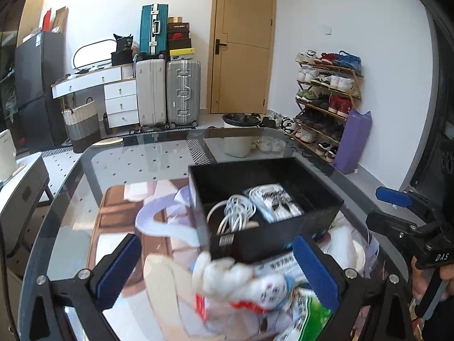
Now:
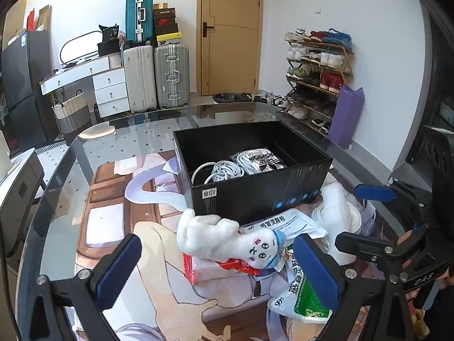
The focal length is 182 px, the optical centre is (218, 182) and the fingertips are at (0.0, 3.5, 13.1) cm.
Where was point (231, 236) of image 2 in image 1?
[245, 283]
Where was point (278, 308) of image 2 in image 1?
out of view
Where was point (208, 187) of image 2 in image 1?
[226, 236]
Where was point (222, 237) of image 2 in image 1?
[237, 284]
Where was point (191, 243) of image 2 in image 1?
[207, 287]
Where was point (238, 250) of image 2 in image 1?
[251, 294]
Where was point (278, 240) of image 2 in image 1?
[288, 285]
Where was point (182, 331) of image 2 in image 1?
out of view
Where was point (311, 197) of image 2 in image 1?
[320, 236]
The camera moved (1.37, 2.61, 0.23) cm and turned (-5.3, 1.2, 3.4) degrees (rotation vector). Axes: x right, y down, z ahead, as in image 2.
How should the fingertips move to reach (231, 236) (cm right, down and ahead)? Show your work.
In image 1: (245, 283)
Lens distortion: too large to triangulate
Depth by eye ≈ 13.6 cm
Right of the camera ≈ 1.0 cm
Down from the camera ≈ 4.2 cm
Offset = (right, down, depth) - fingertips = (1.0, 4.2, 13.6) - (0.0, 3.5, 13.1) = (1.0, 0.7, 0.5) cm
Between the fingers? yes
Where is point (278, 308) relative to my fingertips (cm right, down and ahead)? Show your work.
In image 1: out of view, so can't triangulate
Depth by eye ≈ 11.4 cm
Right of the camera ≈ 4.9 cm
Down from the camera ≈ 10.2 cm
Offset = (right, down, depth) - fingertips = (4.9, 10.2, 11.4) - (0.0, 3.5, 13.1) = (4.9, 6.7, -1.7) cm
Between the fingers? no
